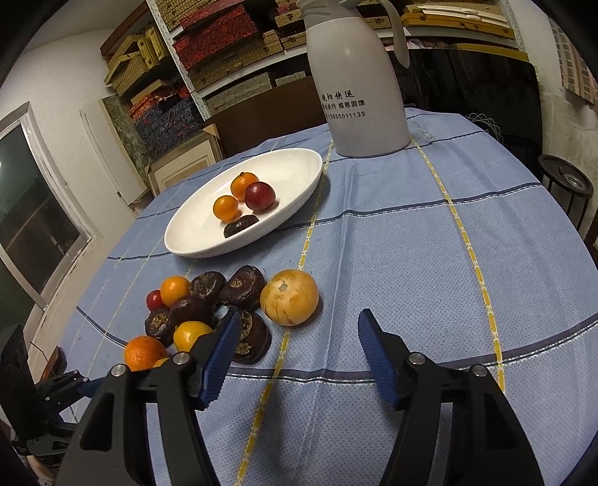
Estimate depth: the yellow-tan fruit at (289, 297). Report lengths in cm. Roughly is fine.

15 cm

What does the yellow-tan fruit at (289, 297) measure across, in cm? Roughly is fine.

4 cm

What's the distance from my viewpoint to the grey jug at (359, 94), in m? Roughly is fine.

0.26 m

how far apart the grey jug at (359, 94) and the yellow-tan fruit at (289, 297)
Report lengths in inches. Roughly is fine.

12 in

